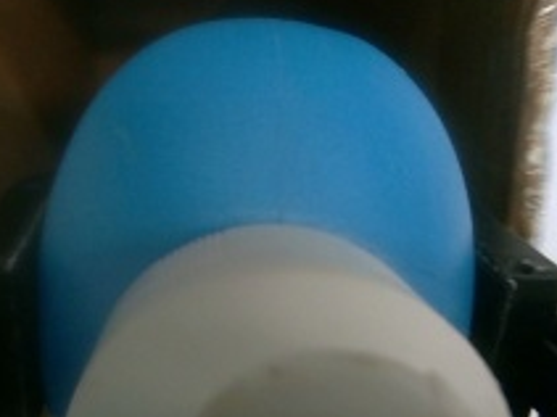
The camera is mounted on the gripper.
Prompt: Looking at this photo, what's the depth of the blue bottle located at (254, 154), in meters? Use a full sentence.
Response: Seen from the camera, the blue bottle located at (254, 154) lies at a depth of 0.072 m.

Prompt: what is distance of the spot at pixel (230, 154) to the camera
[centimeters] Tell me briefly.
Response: The spot at pixel (230, 154) sits 7.1 cm from the camera.

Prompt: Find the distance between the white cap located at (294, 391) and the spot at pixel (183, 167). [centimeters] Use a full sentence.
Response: Measured point to point, the white cap located at (294, 391) and the spot at pixel (183, 167) are 3.1 cm apart.

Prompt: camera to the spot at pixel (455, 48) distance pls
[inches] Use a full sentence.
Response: The distance from the camera to the spot at pixel (455, 48) is 4.6 in.

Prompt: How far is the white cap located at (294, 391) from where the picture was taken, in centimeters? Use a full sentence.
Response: In this image, the depth of the white cap located at (294, 391) is roughly 5.1 cm.

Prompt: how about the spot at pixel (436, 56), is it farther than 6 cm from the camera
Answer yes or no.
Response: Yes.

